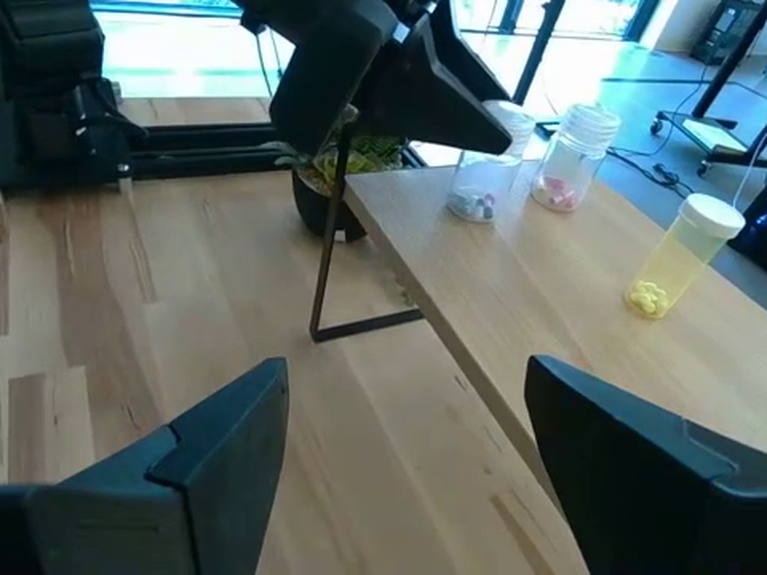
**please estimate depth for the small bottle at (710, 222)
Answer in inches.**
9.0 inches.

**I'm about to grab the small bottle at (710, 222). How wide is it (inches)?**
0.9 inches.

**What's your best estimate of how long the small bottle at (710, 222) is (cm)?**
6.5 centimetres.

